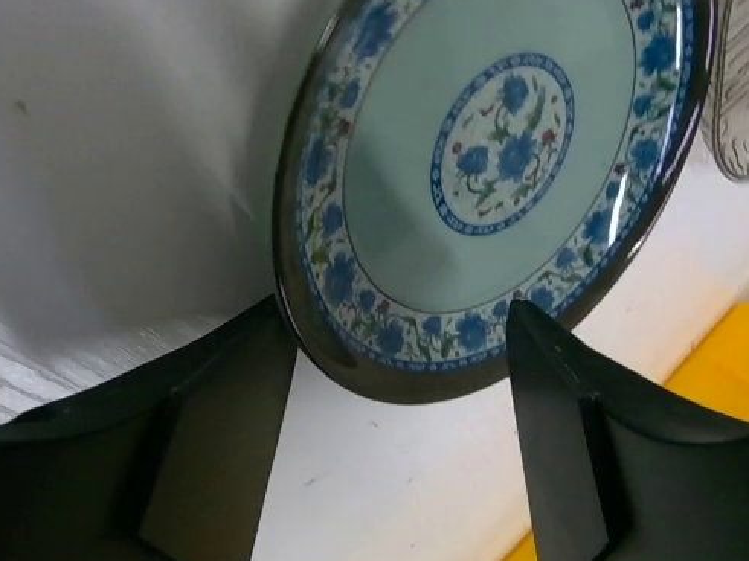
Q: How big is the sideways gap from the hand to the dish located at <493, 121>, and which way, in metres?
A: Right 0.025 metres
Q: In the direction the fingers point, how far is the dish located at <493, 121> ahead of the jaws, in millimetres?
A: About 46 millimetres
